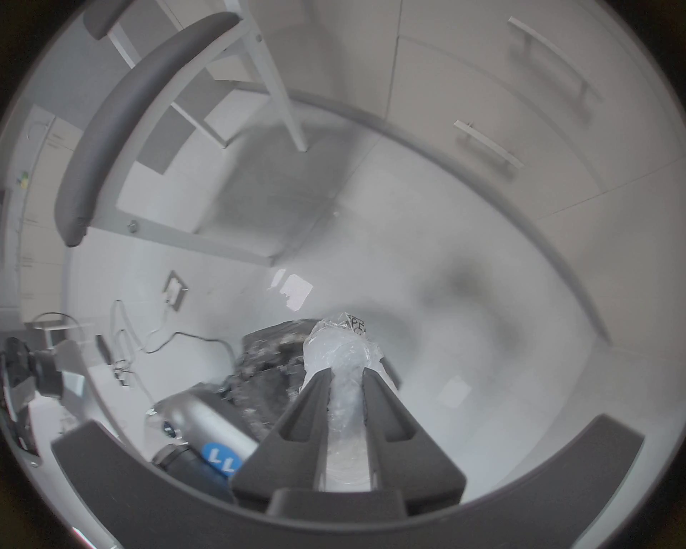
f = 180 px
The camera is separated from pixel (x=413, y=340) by 0.455 meters.
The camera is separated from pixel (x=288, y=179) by 0.507 meters.
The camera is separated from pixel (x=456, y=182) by 0.464 meters.
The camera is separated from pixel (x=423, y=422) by 0.437 meters.
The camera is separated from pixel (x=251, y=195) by 0.515 meters.
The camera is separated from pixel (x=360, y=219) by 0.483 meters.
